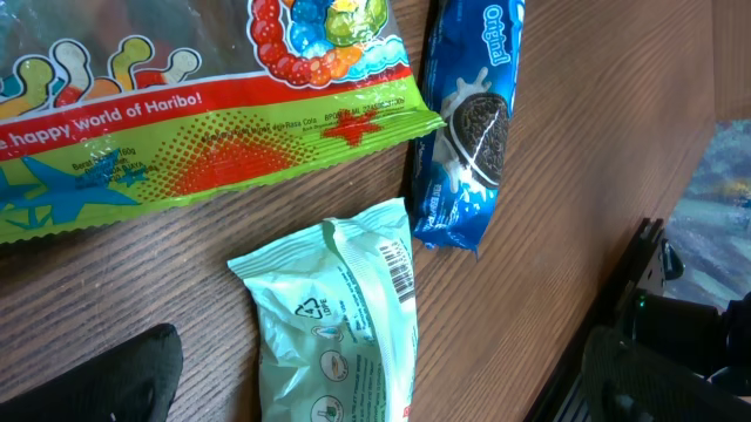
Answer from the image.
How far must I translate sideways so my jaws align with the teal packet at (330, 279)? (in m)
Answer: Left by 0.015 meters
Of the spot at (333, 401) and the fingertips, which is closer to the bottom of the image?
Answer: The spot at (333, 401)
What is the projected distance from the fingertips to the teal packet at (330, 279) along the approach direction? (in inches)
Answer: 1.4 inches
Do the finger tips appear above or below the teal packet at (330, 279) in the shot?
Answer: Below
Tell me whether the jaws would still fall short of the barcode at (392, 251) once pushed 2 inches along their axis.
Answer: Yes
